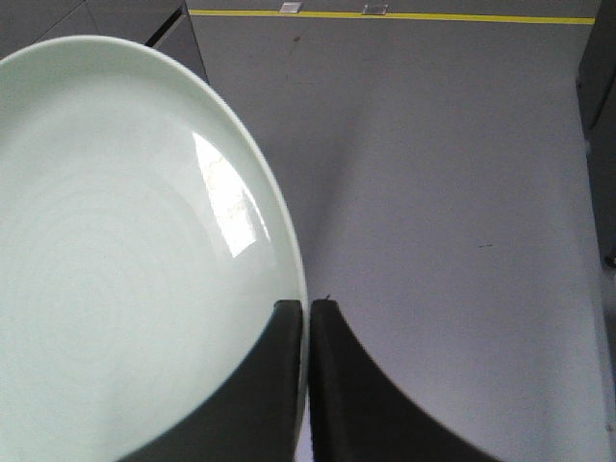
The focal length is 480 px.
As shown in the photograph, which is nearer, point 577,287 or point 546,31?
point 577,287

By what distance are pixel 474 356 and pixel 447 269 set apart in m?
0.26

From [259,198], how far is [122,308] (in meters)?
0.06

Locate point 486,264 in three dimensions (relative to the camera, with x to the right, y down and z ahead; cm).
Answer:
(49.5, 13.4, 132.2)

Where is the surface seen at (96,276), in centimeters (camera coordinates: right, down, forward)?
(-7.6, 2.2, 17.2)

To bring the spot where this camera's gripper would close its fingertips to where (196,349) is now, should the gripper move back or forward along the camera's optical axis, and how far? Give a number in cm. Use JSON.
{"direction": "forward", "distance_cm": 3.8}

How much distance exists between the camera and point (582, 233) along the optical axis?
1316 millimetres

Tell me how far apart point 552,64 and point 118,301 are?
207.4 cm

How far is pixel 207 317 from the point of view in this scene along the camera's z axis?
16.0 cm

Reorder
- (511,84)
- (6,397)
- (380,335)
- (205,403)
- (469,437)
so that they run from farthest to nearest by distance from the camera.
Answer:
(511,84) → (380,335) → (469,437) → (6,397) → (205,403)

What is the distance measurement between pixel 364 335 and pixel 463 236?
0.48 m

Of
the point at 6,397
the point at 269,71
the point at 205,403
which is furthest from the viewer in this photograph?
the point at 269,71

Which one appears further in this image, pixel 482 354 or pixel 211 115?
pixel 482 354

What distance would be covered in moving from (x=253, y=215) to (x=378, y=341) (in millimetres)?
987

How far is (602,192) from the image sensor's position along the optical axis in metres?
1.27

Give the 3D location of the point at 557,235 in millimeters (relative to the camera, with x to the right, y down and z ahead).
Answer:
(723, 57, 1387)

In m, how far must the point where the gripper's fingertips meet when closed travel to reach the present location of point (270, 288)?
0.04

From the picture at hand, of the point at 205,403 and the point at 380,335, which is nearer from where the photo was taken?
the point at 205,403

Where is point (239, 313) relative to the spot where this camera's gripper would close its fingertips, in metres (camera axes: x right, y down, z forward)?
(-0.023, 0.002, 0.037)

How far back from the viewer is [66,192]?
18.2 cm

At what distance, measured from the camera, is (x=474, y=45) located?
2.04 metres

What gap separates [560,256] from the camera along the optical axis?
132.8cm

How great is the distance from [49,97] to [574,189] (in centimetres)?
156.0

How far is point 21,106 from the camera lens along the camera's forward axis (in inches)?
7.42

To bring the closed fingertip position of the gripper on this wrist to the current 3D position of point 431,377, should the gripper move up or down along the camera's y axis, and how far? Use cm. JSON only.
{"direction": "down", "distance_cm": 33.9}

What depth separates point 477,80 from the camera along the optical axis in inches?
73.06

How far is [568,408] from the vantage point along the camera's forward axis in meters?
1.05
